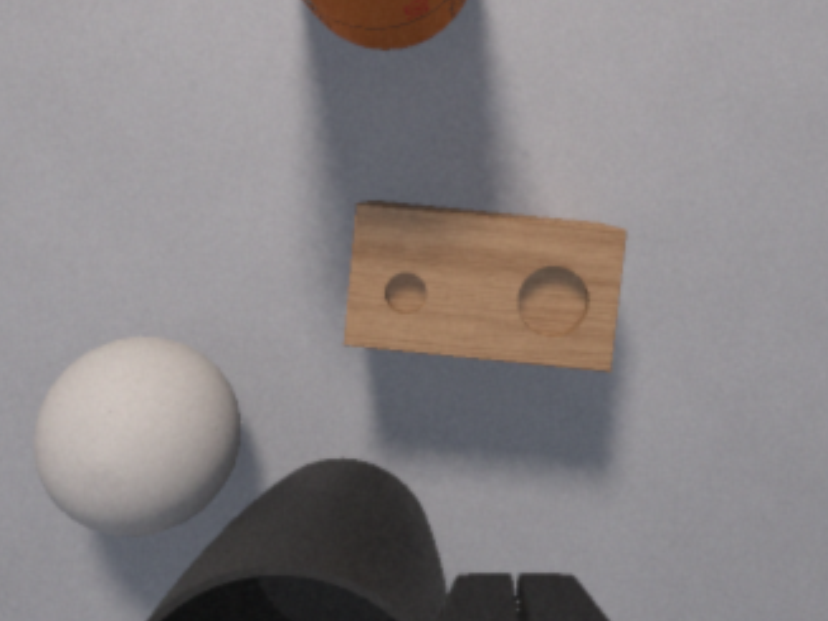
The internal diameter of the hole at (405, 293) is 0.013 metres.
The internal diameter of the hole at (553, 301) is 0.023 metres.
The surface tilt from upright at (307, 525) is 3°.
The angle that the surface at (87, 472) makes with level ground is 9°.
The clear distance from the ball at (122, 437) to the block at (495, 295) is 0.047 metres.
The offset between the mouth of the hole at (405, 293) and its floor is 0.007 metres.
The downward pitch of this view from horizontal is 81°.
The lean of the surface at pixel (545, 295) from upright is 90°.
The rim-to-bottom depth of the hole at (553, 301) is 0.007 metres.
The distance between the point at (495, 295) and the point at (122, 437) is 0.122 metres.
